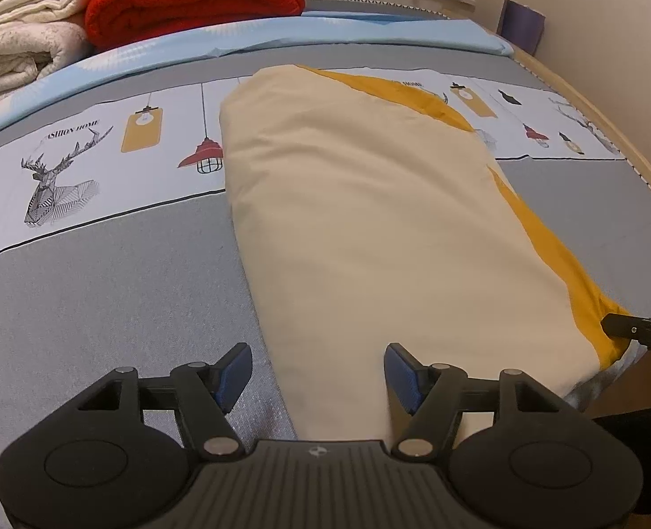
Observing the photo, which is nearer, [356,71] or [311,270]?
[311,270]

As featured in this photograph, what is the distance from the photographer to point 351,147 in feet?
0.705

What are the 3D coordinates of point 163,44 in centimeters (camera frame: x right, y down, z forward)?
(-36.0, -49.4, 56.0)

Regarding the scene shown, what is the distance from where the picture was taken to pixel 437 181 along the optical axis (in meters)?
0.217

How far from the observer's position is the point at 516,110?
23.22 inches

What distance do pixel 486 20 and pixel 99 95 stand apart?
159.2 cm

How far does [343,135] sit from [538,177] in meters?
0.392

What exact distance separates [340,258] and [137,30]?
32.55 inches

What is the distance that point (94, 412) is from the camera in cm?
6.0

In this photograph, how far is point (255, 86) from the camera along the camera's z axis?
24.9 centimetres

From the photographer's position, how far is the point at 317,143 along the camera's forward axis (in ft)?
0.695

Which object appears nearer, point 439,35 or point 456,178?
point 456,178

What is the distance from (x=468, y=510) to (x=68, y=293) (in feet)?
1.122

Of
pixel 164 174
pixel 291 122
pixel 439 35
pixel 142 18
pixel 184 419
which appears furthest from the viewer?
pixel 439 35

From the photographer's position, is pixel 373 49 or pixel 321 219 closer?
pixel 321 219

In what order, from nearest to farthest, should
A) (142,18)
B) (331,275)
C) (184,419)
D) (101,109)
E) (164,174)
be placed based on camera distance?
(184,419)
(331,275)
(164,174)
(101,109)
(142,18)

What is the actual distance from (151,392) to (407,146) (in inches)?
8.53

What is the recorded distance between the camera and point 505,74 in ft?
2.454

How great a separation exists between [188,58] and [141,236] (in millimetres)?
494

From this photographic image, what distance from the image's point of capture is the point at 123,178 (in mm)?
339

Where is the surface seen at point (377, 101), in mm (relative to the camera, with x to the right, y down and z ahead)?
(43, -134, 249)

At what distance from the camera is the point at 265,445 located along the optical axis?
0.060 metres

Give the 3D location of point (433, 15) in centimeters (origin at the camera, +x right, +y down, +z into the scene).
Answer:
(46.8, -108.1, 109.0)
